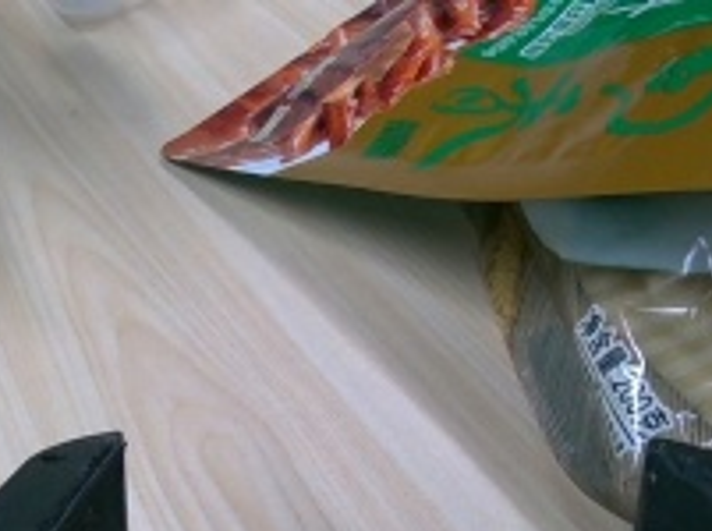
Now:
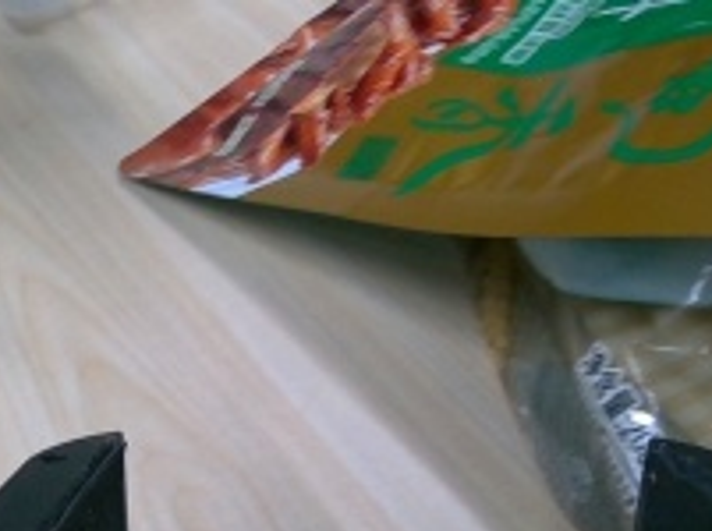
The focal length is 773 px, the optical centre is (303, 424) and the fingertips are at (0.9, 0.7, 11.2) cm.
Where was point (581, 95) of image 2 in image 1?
[586, 81]
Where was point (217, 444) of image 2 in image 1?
[243, 397]
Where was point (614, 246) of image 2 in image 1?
[612, 215]
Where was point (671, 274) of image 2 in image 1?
[665, 245]
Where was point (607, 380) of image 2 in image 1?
[602, 339]
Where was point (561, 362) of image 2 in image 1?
[562, 326]
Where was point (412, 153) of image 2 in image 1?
[432, 134]
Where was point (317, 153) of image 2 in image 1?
[344, 137]
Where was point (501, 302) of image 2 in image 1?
[509, 275]
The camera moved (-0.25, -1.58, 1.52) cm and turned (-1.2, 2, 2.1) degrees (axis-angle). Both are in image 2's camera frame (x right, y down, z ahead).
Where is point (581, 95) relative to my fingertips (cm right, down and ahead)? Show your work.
Match in image 1: (586, 81)
Lens distortion: small
Without the rotation = (586, 81) rotated by (1.2, -2, -2.1) degrees = (545, 56)
Disparity in y = 56 - 95 = -39 px
Pixels from centre = 56 - 424 = -368 px
Depth = (focal length × move down - pixels from centre × move ahead) / disparity = (773 × (-1.58) - (-368) × 1.52) / (-39) = (-1221.34 - (-559.36)) / (-39) = -661.98 / (-39) = 17.0 cm
Right of the camera = (x - centre x) × depth / focal length = (581 - 303) × 17.0 / 773 = 6.1 cm
Down from the camera = (y - centre y) × depth / focal length = (95 - 424) × 17.0 / 773 = -7.2 cm
From the fingertips = (right, down, depth) - fingertips = (6.1, -7.2, 17.0) - (0.9, 0.7, 11.2) = (5.2, -7.9, 5.8) cm
Would closing now pinch that exact spot? no
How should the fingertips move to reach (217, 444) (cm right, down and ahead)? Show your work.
Match in image 1: (243, 397)
Lens distortion: small
Without the rotation = (243, 397) rotated by (1.2, -2, -2.1) degrees = (214, 383)
Disparity in y = 383 - 444 = -61 px
Pixels from centre = 383 - 424 = -41 px
Depth = (focal length × move down - pixels from centre × move ahead) / disparity = (773 × (-1.58) - (-41) × 1.52) / (-61) = (-1221.34 - (-62.32)) / (-61) = -1159.02 / (-61) = 19.0 cm
Right of the camera = (x - centre x) × depth / focal length = (217 - 303) × 19.0 / 773 = -2.1 cm
Down from the camera = (y - centre y) × depth / focal length = (444 - 424) × 19.0 / 773 = 0.5 cm
From the fingertips = (right, down, depth) - fingertips = (-2.1, 0.5, 19.0) - (0.9, 0.7, 11.2) = (-3.0, -0.2, 7.8) cm
Would closing now pinch that exact spot? no
